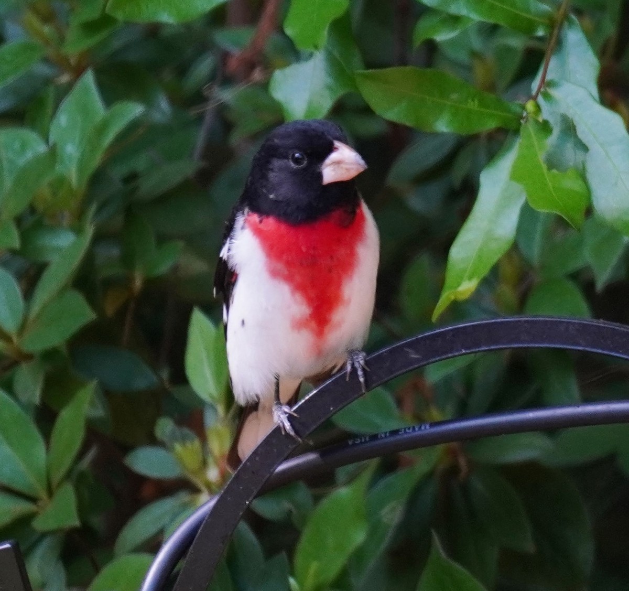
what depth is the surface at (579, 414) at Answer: 554 mm
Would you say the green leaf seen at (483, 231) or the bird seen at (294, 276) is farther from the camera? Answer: The bird
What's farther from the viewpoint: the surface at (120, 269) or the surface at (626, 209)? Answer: The surface at (120, 269)
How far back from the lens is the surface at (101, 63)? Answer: 855 mm
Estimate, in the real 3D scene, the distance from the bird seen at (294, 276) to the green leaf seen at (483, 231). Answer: 174 mm
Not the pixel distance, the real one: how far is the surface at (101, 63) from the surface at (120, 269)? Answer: 130 mm
